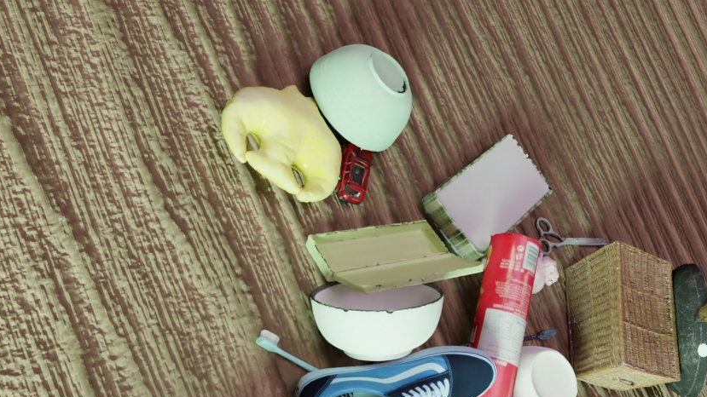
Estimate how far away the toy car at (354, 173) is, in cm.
102.1
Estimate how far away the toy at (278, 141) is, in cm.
96.0
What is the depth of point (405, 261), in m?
0.948
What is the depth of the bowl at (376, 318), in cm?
90.6
